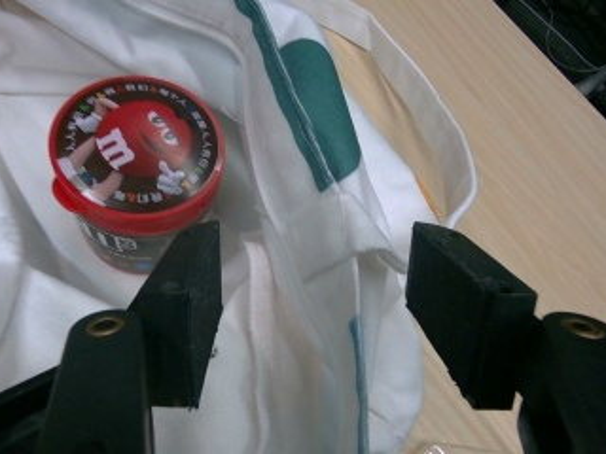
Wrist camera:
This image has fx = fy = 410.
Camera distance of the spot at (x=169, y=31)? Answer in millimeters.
191 mm.
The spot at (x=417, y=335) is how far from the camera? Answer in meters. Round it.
0.21 m.
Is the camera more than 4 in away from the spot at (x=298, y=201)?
Yes.
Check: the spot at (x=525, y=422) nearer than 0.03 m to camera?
No.
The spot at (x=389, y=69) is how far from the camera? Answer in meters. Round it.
0.31 m.
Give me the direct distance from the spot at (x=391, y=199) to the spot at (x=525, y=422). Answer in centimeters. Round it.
14 cm.
